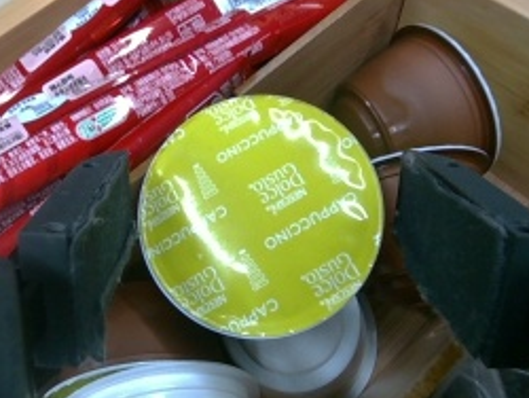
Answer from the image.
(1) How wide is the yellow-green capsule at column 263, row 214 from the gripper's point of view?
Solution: 4.7 centimetres.
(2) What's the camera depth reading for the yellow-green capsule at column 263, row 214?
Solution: 9.8 centimetres.
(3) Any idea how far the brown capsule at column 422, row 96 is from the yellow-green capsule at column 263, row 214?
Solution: 6.4 centimetres.
